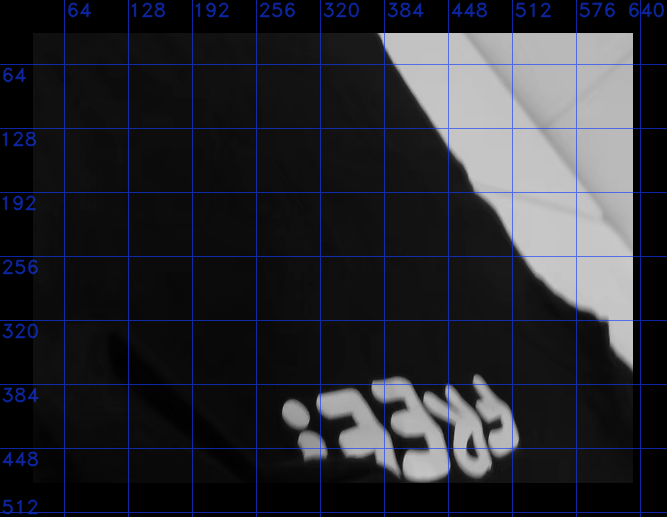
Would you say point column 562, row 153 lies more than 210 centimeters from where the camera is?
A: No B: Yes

A: No

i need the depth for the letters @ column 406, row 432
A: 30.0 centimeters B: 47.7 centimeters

A: 30.0 centimeters

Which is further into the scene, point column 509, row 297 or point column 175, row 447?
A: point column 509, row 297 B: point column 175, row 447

A: point column 509, row 297

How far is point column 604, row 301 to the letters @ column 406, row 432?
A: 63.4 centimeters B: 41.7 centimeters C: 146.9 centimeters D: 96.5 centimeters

B: 41.7 centimeters

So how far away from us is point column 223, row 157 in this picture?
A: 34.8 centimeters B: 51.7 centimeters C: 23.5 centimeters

A: 34.8 centimeters

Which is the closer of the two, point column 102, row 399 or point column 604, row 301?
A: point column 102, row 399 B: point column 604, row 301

A: point column 102, row 399

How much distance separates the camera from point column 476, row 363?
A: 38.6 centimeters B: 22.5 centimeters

A: 38.6 centimeters

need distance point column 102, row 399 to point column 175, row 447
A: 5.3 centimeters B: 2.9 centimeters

B: 2.9 centimeters

